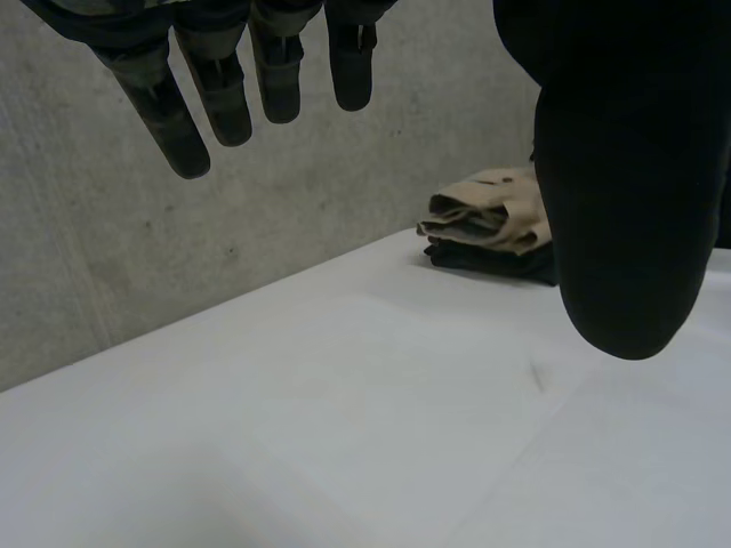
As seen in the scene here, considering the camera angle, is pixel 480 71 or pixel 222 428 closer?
pixel 222 428

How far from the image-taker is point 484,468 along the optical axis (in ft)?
1.034

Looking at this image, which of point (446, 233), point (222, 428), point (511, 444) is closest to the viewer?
point (511, 444)

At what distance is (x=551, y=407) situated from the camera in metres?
0.364

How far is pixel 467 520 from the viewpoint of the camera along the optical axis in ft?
0.911

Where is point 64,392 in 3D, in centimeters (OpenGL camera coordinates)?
(-35.7, -13.5, -52.4)

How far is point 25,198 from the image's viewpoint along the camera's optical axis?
538mm

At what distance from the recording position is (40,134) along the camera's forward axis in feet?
1.767

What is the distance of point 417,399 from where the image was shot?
15.83 inches

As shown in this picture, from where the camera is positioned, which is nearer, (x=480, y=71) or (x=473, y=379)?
(x=473, y=379)

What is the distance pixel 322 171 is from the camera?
832 millimetres

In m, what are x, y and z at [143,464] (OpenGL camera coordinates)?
(-0.190, -0.159, -0.378)

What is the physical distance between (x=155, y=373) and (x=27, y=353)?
18.4 centimetres

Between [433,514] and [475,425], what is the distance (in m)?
0.091

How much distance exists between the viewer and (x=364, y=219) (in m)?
0.923

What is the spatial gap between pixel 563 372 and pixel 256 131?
1.907 ft

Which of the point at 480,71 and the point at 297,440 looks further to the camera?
the point at 480,71

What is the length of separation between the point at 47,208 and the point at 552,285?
25.49 inches

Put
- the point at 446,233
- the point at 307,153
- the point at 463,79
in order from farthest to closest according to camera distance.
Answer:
1. the point at 463,79
2. the point at 307,153
3. the point at 446,233

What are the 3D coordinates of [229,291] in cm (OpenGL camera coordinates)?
(-22.7, -2.3, -73.9)

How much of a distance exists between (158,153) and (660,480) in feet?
2.204

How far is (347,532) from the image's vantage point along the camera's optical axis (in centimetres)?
28.4

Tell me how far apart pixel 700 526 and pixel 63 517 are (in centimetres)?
43.0
